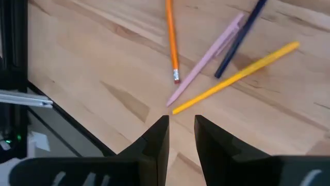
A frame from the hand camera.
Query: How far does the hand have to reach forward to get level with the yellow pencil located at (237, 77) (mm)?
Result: about 87 mm
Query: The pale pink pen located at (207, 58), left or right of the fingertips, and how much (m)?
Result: right 0.036 m
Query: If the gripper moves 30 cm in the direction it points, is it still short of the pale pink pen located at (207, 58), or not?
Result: no
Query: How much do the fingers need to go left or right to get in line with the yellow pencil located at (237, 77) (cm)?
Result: right 6.8 cm
